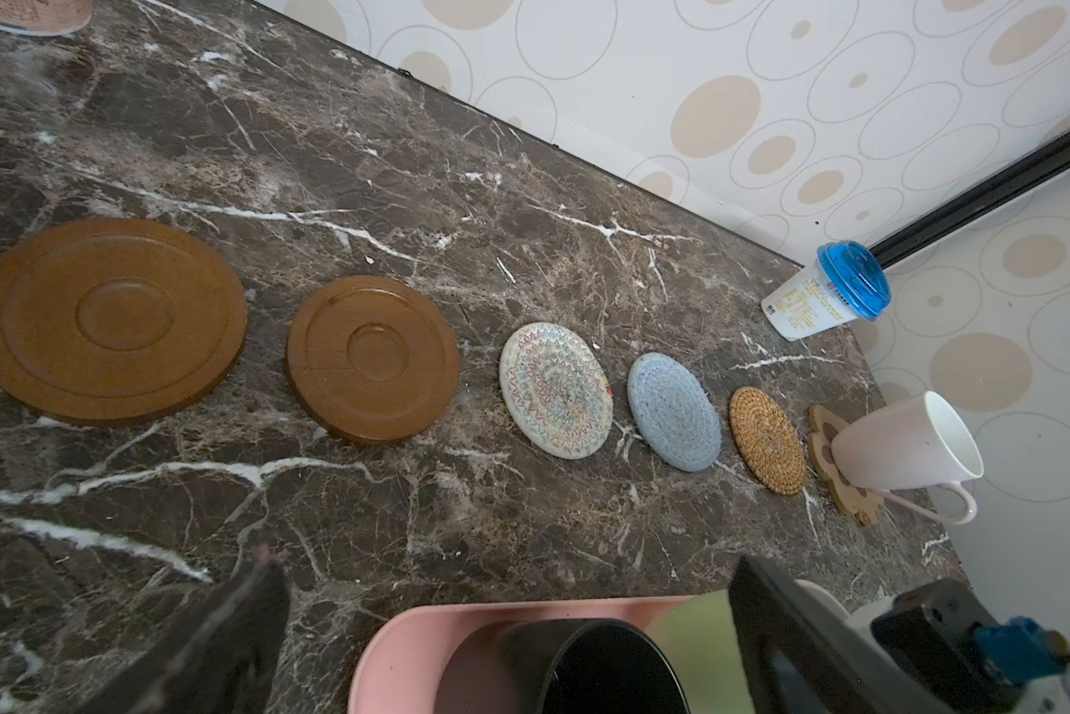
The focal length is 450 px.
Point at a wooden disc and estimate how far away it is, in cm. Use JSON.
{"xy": [110, 305], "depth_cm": 23.1}
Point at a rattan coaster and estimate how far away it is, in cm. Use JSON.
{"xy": [768, 442], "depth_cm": 46.4}
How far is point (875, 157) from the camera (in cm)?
61.5
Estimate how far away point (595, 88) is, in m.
0.520
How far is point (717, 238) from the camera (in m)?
0.631
